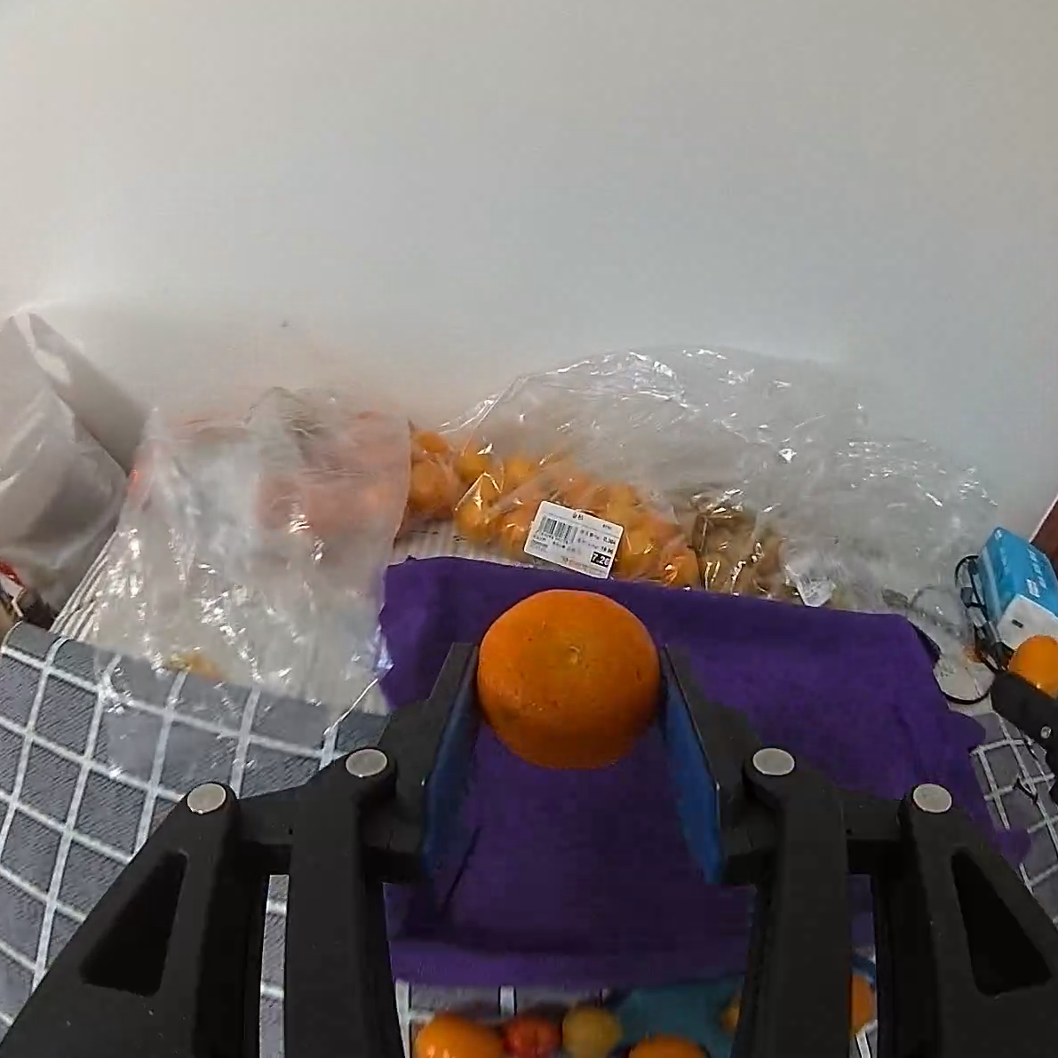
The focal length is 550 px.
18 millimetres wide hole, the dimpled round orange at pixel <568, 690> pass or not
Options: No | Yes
No
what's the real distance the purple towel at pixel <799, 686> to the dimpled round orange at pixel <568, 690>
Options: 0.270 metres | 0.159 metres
0.270 metres
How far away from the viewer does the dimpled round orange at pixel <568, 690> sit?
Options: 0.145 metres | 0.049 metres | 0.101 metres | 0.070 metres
0.101 metres
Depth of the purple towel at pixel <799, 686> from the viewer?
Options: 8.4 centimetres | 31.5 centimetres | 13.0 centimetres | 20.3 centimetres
31.5 centimetres
